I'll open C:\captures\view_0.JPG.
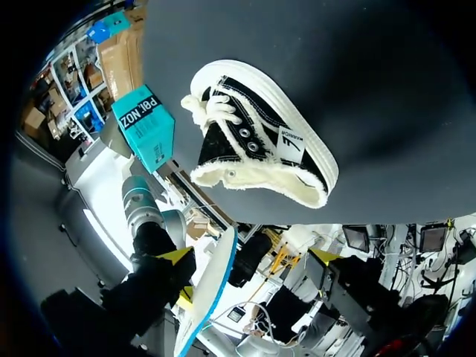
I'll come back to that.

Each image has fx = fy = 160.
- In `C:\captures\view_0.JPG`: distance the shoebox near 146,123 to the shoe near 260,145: 42 cm.
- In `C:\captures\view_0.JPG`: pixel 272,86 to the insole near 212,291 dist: 25 cm.
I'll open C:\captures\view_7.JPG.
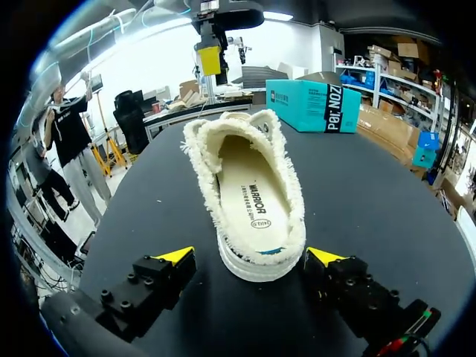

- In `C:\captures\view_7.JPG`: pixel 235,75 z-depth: 235 cm.
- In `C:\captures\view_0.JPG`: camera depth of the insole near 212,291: 15 cm.
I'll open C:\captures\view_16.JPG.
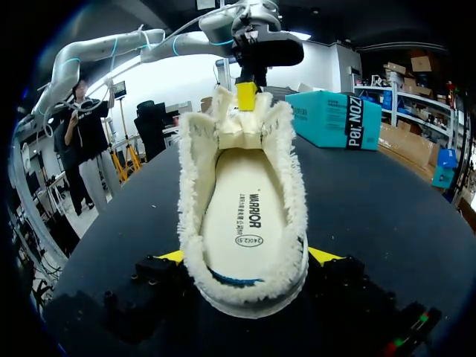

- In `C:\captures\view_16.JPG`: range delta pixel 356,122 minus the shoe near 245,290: 25 cm.
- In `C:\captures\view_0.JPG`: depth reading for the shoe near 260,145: 15 cm.
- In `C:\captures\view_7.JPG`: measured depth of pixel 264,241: 10 cm.
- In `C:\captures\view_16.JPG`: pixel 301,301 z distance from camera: 8 cm.
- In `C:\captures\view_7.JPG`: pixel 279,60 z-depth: 232 cm.
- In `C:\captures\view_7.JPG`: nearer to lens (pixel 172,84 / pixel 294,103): Pixel 294,103.
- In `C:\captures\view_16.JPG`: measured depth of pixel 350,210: 15 cm.
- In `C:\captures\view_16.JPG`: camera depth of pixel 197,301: 8 cm.
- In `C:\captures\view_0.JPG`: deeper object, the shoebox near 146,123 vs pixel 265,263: Pixel 265,263.
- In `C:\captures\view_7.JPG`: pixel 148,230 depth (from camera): 16 cm.
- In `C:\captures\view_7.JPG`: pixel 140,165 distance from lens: 31 cm.
